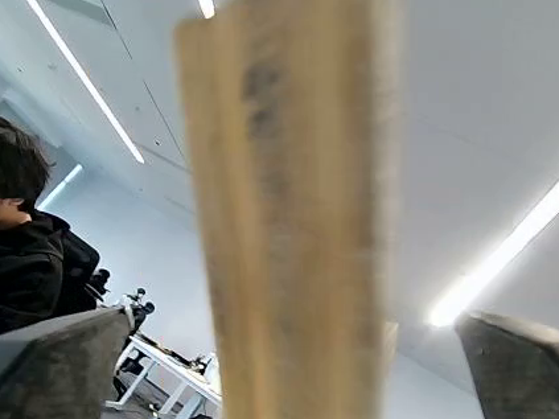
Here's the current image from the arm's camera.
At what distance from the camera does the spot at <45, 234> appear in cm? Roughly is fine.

101

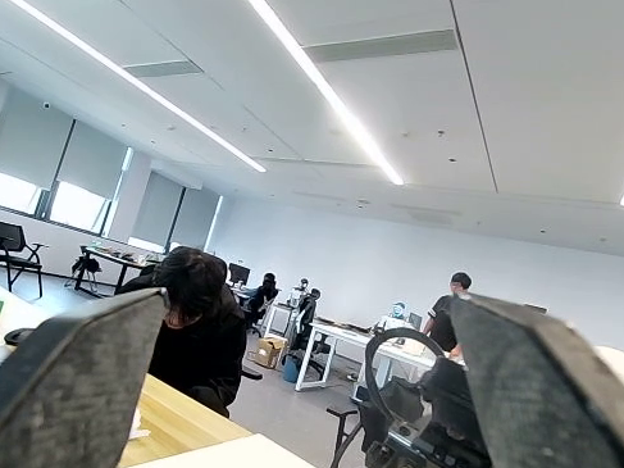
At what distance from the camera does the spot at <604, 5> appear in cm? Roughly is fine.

182

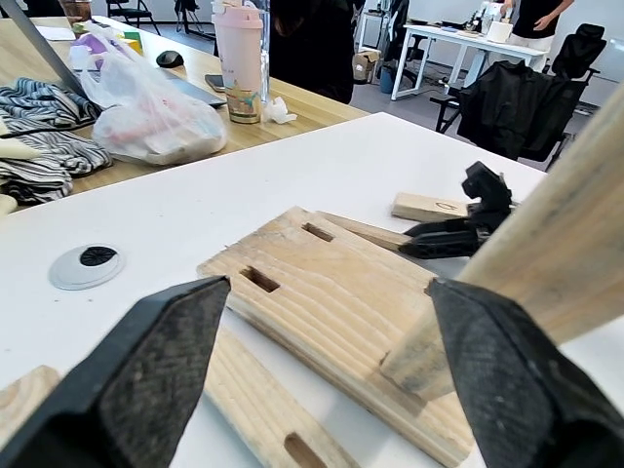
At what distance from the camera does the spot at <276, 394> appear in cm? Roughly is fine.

18

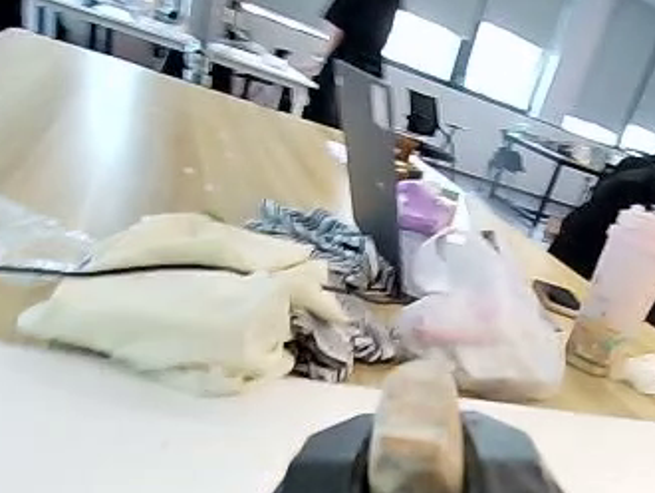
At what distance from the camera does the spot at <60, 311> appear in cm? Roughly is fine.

40

